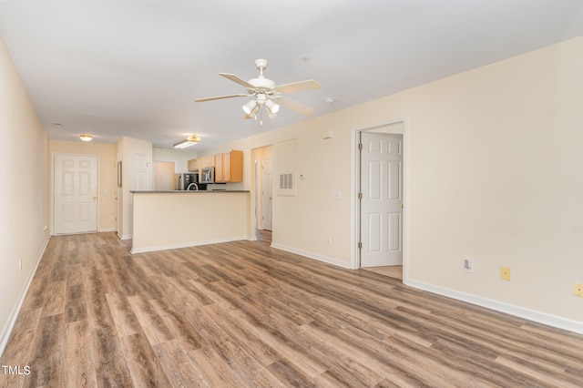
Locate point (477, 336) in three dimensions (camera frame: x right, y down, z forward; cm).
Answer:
(148, 113, 221)

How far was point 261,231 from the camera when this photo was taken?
7.71m

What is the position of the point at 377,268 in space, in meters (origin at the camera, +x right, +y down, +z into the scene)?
(1.28, 1.10, 4.13)

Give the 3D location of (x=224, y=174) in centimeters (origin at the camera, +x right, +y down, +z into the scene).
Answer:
(-163, -48, 676)

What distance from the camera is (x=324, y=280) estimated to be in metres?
3.55

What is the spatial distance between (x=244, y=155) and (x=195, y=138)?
1.16 metres

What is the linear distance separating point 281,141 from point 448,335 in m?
4.12

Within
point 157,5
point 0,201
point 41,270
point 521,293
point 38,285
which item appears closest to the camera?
point 157,5

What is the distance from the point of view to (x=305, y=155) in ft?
16.0

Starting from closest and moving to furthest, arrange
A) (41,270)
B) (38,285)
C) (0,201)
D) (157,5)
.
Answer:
(157,5) < (0,201) < (38,285) < (41,270)

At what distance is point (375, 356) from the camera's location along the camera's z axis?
1.94 m

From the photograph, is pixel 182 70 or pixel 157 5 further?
pixel 182 70

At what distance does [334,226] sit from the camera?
4.37 metres

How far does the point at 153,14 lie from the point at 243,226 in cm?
493

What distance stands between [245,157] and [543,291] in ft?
18.3

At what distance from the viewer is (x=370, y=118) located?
12.6 ft

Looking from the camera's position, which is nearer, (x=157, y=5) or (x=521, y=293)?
(x=157, y=5)

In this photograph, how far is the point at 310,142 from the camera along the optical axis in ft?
15.7

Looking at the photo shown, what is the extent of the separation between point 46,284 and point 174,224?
228 cm

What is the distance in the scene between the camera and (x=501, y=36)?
2.22 meters

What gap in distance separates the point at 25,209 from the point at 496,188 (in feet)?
16.8

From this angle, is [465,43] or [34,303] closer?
[465,43]

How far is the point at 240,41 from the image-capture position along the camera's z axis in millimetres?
2252
